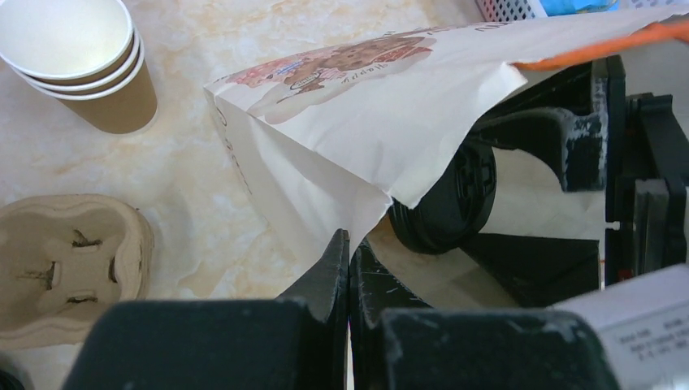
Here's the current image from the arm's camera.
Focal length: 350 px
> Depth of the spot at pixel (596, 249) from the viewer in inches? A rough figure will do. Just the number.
8
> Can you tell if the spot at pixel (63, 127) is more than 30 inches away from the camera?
No
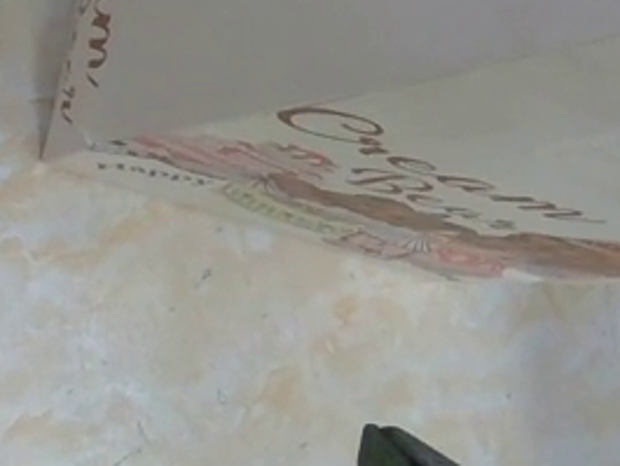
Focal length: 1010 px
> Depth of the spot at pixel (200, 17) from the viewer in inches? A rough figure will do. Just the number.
11
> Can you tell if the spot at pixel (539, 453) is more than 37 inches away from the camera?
No
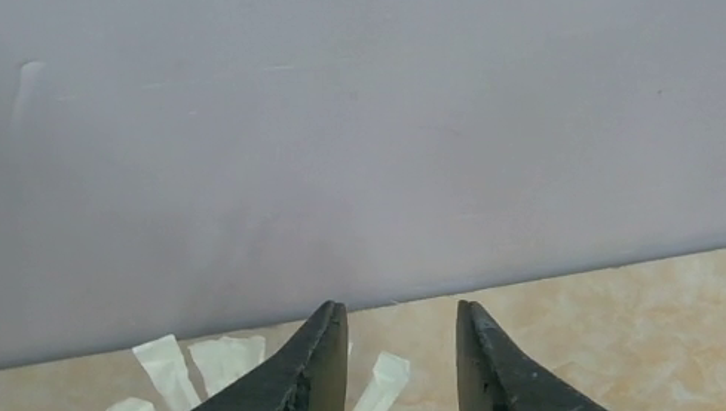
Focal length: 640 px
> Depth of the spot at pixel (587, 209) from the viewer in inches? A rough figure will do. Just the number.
17
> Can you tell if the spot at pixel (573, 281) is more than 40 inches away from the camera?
No
